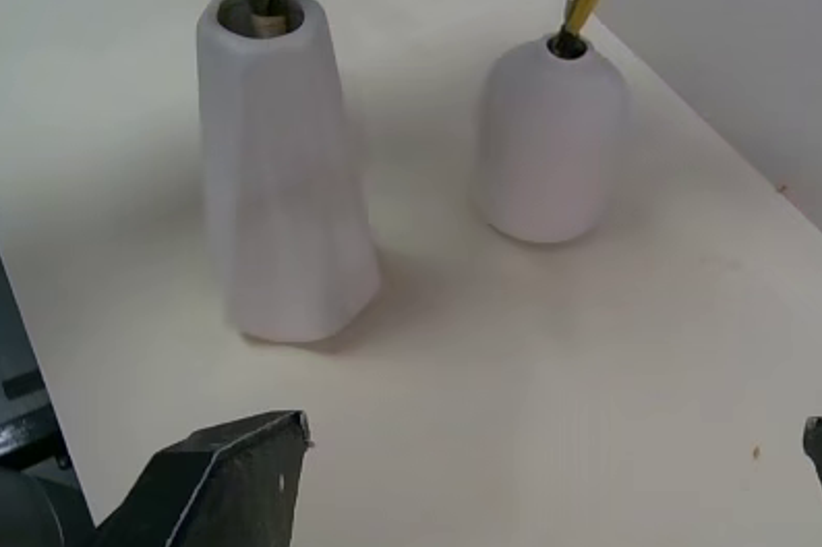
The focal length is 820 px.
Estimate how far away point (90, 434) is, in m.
0.31
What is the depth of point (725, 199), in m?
0.44
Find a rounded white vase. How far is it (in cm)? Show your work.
Position in the image: (286, 210)
Edges: (203, 179), (356, 151)
Span in the image = √((356 - 203)² + (179 - 151)²) = 156 px
True span ≈ 5.5 cm
Depth = focal length · true span / span in the image = 820 · 5.5 / 156 = 28.9 cm
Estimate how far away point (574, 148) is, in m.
0.35
